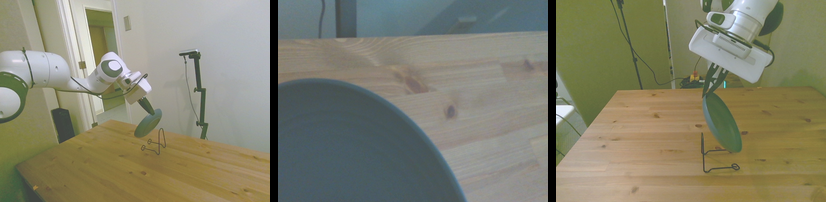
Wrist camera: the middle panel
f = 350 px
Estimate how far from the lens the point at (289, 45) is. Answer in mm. approx. 404 mm
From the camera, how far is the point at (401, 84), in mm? approx. 454 mm
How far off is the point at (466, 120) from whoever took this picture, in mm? approx. 480 mm
